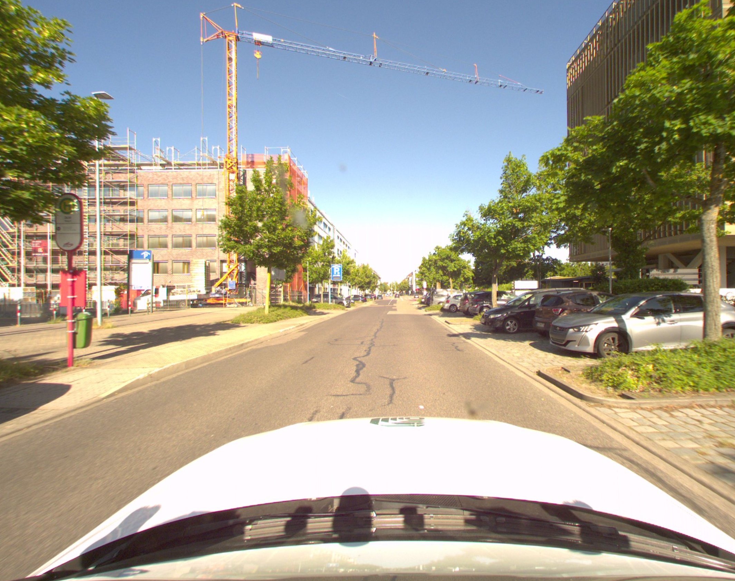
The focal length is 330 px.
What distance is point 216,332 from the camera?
1302 centimetres

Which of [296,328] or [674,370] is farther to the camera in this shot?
[296,328]

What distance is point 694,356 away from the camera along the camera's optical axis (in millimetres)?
4801

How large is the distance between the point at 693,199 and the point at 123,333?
16348 mm

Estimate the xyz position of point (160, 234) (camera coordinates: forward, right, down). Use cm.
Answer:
(4333, -2527, -680)

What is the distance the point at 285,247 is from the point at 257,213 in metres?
2.14

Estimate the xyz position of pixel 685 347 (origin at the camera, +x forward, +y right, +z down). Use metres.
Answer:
(5.09, 5.23, 0.92)

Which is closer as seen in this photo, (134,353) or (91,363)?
(91,363)

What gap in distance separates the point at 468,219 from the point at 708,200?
11852mm

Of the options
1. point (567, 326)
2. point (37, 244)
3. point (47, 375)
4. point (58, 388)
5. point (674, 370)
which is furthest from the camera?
point (37, 244)

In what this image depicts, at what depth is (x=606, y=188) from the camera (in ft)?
19.5

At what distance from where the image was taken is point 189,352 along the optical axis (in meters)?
8.64

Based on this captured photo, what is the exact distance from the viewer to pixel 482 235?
14.9m

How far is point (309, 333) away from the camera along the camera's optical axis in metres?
13.4

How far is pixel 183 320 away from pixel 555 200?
1789 centimetres

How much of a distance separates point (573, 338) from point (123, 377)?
9.02 m

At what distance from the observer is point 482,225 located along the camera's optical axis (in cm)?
1510

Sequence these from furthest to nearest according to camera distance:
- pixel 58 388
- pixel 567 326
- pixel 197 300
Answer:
pixel 197 300, pixel 567 326, pixel 58 388

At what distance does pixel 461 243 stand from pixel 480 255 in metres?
1.25

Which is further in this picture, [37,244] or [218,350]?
[37,244]

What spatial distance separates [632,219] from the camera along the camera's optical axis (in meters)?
15.9

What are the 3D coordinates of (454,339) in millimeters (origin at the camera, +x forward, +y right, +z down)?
(11138, 2975, 1617)

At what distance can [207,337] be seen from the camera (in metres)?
11.5
